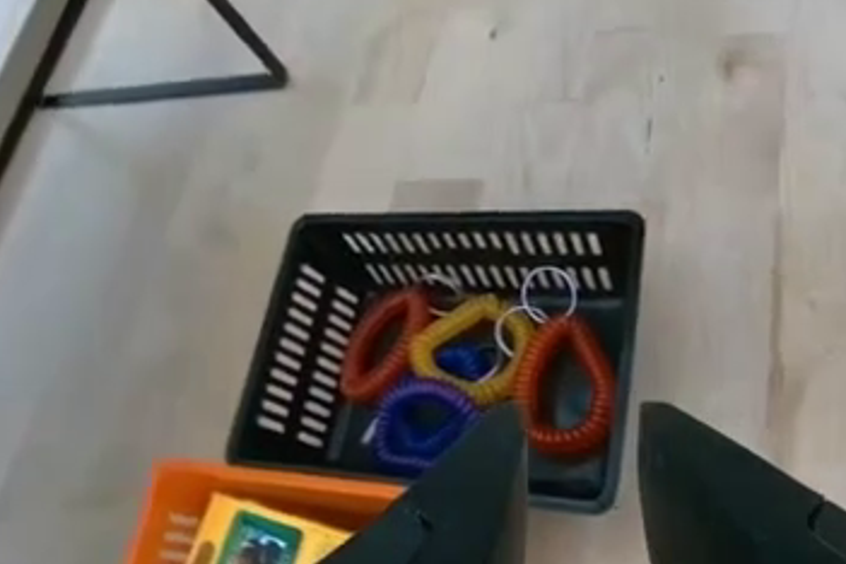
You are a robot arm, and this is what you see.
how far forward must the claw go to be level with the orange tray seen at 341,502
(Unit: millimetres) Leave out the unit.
145
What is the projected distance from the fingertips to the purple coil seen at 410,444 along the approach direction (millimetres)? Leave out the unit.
187
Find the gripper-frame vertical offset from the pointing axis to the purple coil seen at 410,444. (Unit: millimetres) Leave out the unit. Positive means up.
-115
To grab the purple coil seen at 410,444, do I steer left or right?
left
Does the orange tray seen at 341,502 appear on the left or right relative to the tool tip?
left
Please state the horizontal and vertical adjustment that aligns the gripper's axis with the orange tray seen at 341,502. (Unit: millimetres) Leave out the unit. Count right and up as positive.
(-71, -114)
